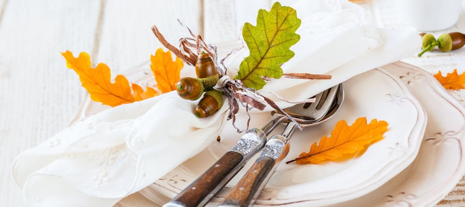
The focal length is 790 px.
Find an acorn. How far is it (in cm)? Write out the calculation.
Pixel: (195, 86)
Edge pixels: (177, 91), (217, 80)
Size in pixels = sqrt((217 - 177)^2 + (91 - 80)^2) = 41 px
Real size ≈ 2.7 cm
Depth = focal length * real size / size in pixels = 790 * 2.7 / 41 = 52.0 cm
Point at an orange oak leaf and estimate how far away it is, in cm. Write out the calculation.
Pixel: (344, 141)
Edge pixels: (285, 162), (387, 123)
Size in pixels = sqrt((387 - 285)^2 + (162 - 123)^2) = 109 px
Real size ≈ 7.1 cm
Depth = focal length * real size / size in pixels = 790 * 7.1 / 109 = 51.5 cm
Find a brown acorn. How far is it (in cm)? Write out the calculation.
Pixel: (209, 104)
Edge pixels: (197, 116), (221, 91)
Size in pixels = sqrt((221 - 197)^2 + (116 - 91)^2) = 35 px
Real size ≈ 2.3 cm
Depth = focal length * real size / size in pixels = 790 * 2.3 / 35 = 51.9 cm
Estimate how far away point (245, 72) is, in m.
0.529
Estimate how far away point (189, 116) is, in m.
0.508
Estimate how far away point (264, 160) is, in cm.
48.1
